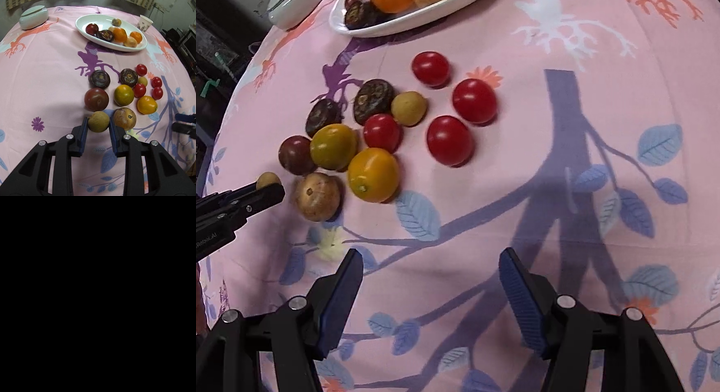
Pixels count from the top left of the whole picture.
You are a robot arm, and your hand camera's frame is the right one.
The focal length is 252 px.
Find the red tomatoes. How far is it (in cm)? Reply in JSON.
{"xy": [449, 139], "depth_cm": 15.2}
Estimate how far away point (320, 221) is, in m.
0.211
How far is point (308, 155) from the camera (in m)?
0.213
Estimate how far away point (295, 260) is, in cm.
21.1
